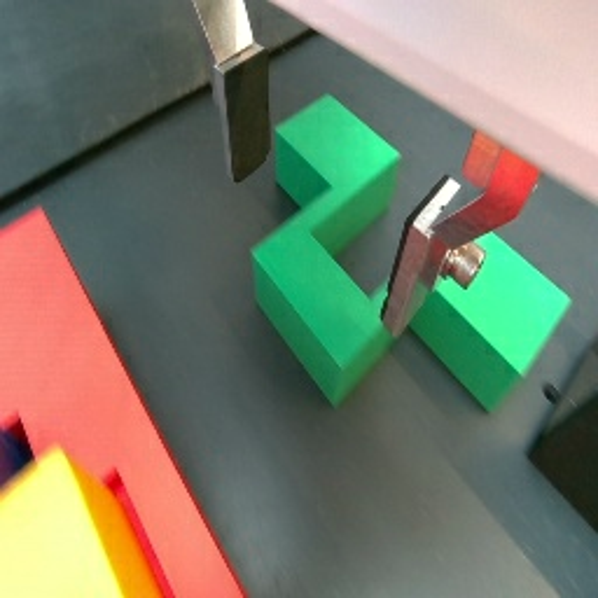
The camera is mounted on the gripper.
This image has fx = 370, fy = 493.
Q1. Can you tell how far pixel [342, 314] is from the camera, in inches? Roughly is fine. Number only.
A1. 6

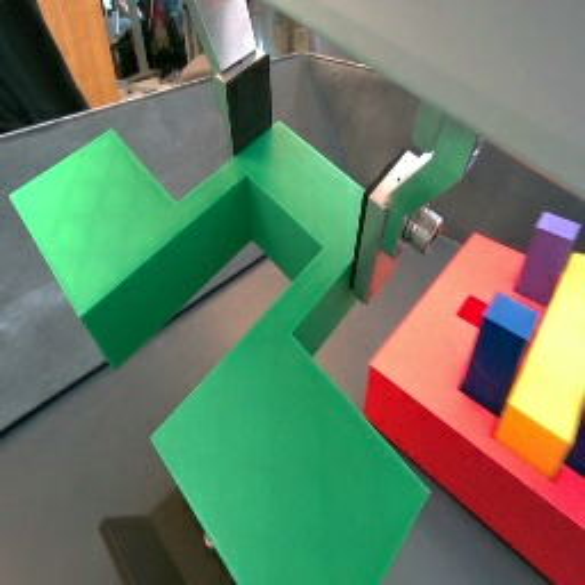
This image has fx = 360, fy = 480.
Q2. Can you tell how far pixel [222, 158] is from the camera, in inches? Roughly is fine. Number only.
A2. 19

